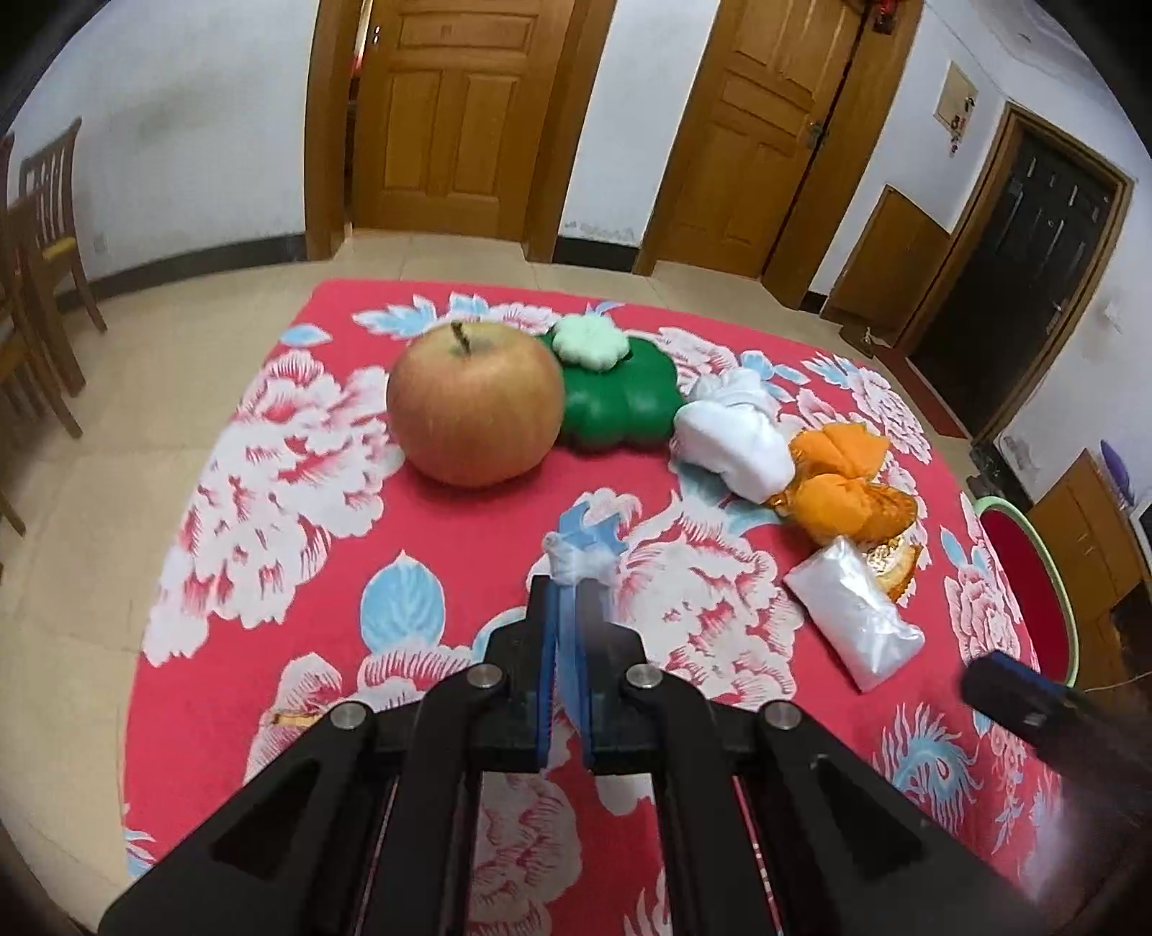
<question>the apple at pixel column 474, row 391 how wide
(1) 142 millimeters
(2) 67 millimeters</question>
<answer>(2)</answer>
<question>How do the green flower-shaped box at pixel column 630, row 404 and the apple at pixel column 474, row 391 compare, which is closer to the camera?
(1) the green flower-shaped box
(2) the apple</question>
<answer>(2)</answer>
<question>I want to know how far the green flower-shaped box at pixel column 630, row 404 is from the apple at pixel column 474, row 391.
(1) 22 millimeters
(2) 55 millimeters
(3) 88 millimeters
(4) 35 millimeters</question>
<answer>(3)</answer>
